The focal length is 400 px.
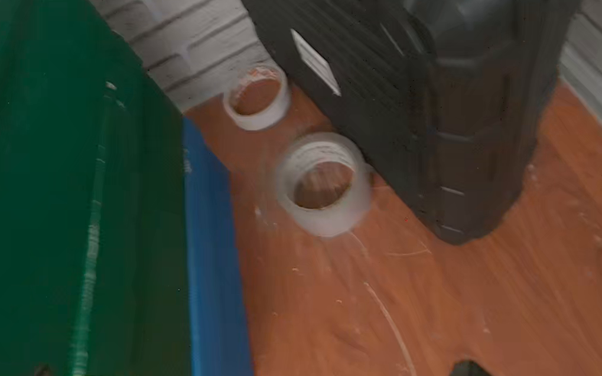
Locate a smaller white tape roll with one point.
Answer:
(256, 97)

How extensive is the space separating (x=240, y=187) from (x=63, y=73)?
28.1 centimetres

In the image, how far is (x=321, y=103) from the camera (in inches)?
18.02

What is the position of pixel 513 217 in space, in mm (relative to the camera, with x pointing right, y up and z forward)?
(194, -23, 395)

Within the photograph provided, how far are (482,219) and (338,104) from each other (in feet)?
0.512

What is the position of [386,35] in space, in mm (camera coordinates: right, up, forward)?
(43, 75, 210)

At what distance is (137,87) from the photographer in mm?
323

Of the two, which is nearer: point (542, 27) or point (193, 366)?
point (542, 27)

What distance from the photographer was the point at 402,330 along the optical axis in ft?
1.250

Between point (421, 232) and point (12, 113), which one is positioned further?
point (421, 232)

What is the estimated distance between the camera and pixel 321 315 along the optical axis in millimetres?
407

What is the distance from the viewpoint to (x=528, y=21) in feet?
0.574

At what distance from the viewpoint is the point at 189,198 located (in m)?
0.368

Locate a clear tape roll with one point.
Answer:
(321, 184)

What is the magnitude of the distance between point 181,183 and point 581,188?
1.197ft

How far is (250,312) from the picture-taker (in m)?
0.429

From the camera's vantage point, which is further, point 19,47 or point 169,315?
point 169,315

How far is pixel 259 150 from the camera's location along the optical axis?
1.686 ft

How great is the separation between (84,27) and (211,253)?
8.46 inches
